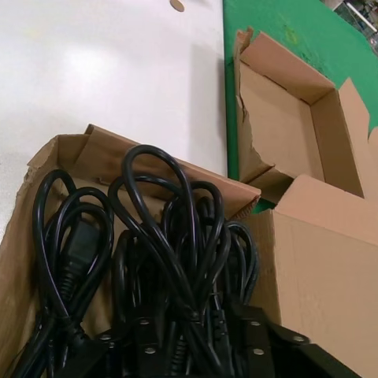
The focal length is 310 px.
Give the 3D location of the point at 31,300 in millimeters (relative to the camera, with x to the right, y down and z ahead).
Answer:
(-107, 76, 204)

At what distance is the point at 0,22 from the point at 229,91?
280 mm

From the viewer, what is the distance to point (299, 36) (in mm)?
678

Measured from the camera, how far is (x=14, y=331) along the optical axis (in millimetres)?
186

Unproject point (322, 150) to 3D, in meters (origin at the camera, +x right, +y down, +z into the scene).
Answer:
(0.214, -0.063, 0.504)

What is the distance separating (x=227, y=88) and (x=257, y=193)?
0.199m

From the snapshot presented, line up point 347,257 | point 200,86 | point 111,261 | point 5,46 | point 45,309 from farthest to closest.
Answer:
point 200,86, point 347,257, point 5,46, point 111,261, point 45,309

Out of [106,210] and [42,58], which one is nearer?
[106,210]

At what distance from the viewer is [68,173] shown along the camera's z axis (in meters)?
0.249

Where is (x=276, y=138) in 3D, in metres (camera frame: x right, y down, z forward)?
(0.127, -0.074, 0.456)

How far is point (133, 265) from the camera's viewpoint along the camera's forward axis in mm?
214

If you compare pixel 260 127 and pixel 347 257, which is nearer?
pixel 347 257

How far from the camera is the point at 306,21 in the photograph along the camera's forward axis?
0.743m

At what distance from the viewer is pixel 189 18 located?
1.561ft

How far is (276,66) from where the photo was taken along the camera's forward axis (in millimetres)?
492

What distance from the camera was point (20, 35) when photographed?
0.967 ft

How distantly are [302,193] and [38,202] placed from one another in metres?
0.254

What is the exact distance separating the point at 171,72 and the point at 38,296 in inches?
12.01

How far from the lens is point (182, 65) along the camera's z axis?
41.6 centimetres

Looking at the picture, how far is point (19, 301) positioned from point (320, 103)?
53.2cm

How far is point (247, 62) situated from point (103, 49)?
0.774 feet

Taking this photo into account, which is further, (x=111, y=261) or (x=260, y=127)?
(x=260, y=127)

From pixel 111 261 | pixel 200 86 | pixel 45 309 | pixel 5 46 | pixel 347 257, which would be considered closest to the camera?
pixel 45 309
